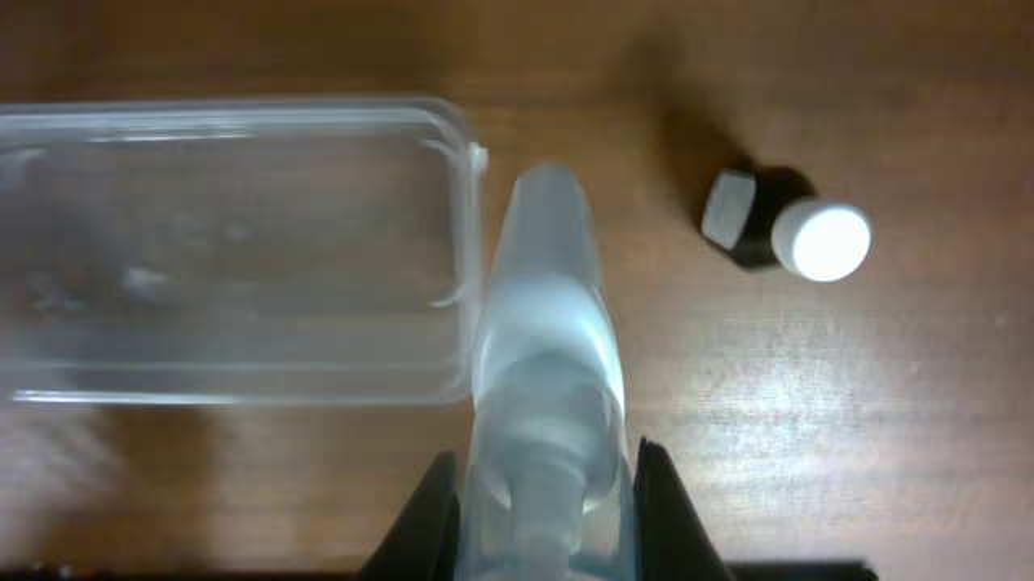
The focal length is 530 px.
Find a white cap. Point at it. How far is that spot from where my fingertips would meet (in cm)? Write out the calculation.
Where the fingertips would meet: pixel (511, 480), depth: about 9.5 cm
White cap: pixel (819, 231), depth: about 19.8 cm
Ahead = object depth - fingertip depth = 19.8 - 9.5 = 10.3 cm
Right of the fingertips: about 11.7 cm
Down from the fingertips: about -5.7 cm
Total distance = sqrt(ahead^2 + right^2 + down^2) = sqrt(10.3^2 + 11.7^2 + (-5.7)^2) = 16.6 cm
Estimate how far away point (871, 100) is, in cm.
28.7
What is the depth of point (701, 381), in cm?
33.9
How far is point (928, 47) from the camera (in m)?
0.279
